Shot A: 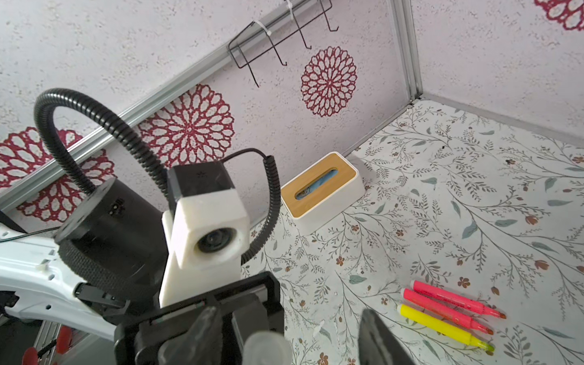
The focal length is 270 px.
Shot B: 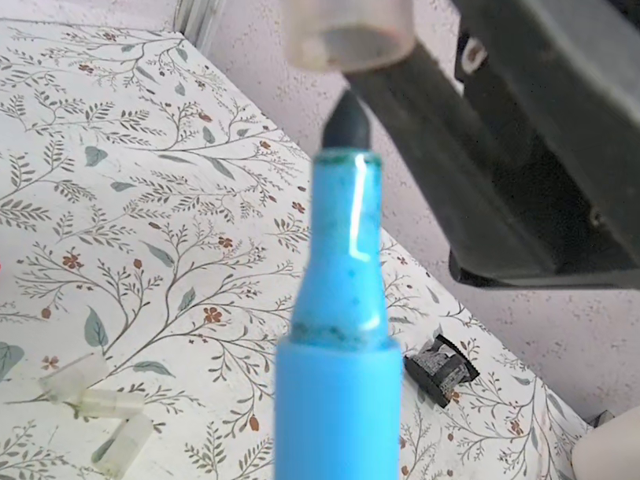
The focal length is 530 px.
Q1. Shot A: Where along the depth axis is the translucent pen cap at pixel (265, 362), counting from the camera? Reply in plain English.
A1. It's 87 mm away.

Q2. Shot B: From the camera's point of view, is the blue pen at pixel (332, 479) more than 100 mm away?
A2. No

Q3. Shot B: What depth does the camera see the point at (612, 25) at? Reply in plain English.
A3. Depth: 68 mm.

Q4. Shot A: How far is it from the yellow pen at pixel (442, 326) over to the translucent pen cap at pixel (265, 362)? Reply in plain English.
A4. The distance is about 409 mm.

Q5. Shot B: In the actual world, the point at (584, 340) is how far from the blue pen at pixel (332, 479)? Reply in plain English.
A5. 626 mm

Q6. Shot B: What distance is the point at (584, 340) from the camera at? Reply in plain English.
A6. Estimated at 595 mm.

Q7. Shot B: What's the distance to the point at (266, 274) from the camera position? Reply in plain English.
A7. Roughly 486 mm from the viewpoint.

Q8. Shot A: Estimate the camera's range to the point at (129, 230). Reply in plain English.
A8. I'd estimate 207 mm.

